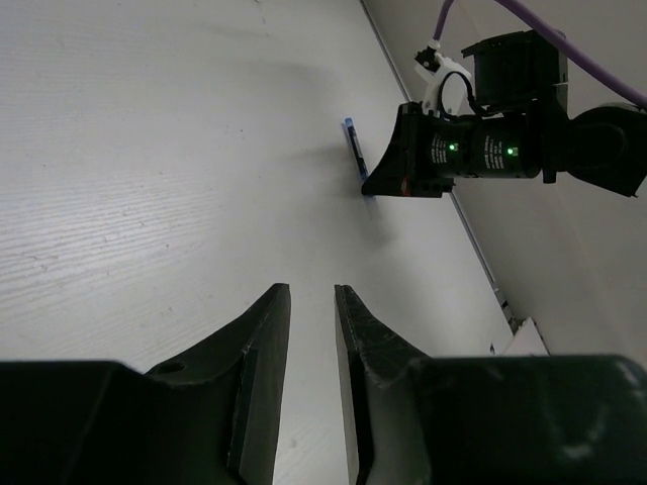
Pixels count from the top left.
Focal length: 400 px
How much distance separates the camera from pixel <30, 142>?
As far as I can tell, pixel <30, 142> is 10.7 inches from the camera.
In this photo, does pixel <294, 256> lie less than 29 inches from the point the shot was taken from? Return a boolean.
True
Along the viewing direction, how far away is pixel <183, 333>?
The camera is separated from pixel <183, 333> by 11.8 inches.
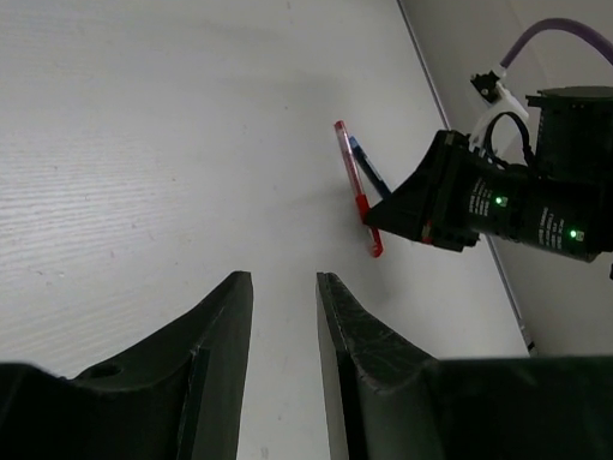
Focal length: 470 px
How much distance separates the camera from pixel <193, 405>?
As far as I can tell, pixel <193, 405> is 2.8 inches from the camera.
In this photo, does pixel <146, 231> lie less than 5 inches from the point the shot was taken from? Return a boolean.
False
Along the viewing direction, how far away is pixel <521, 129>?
The camera is separated from pixel <521, 129> by 14.3 inches.
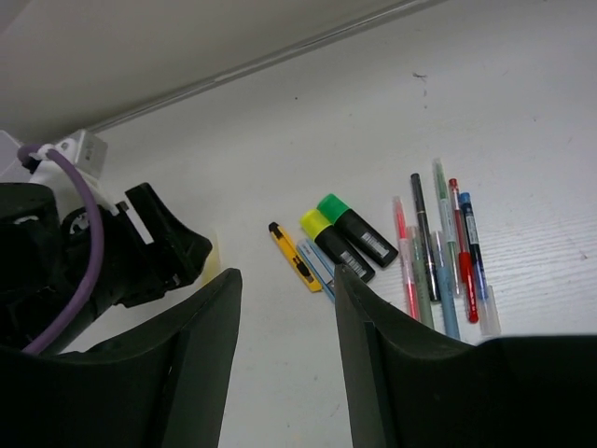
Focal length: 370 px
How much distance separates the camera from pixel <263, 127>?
As far as I can tell, pixel <263, 127> is 20.7 inches from the camera.
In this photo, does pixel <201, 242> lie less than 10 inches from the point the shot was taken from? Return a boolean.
False
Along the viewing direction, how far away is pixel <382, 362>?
The camera is separated from pixel <382, 362> by 2.7 inches.
